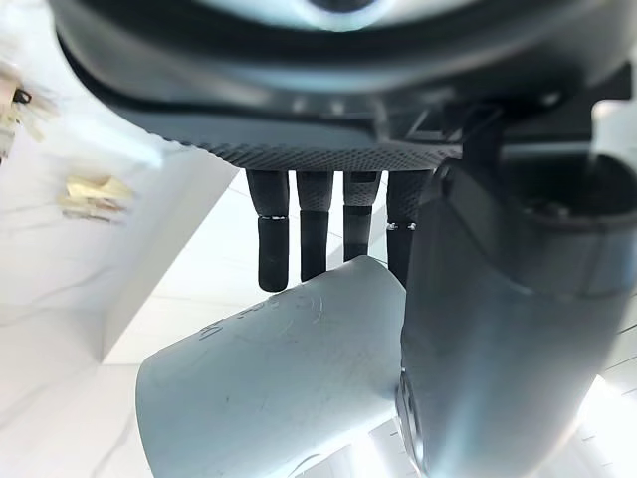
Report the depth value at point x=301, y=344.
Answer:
Approximately 97 millimeters
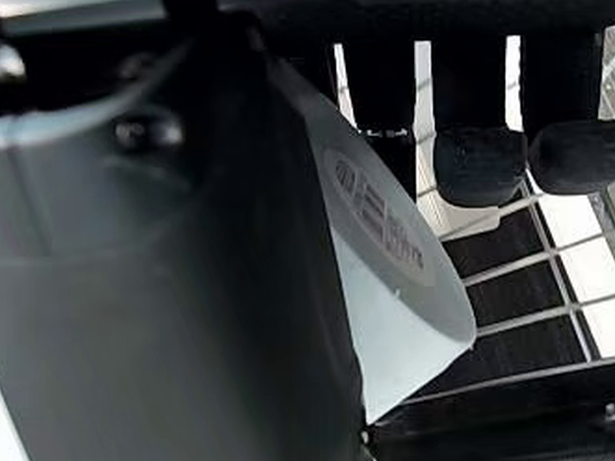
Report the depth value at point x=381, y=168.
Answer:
Approximately 111 millimeters
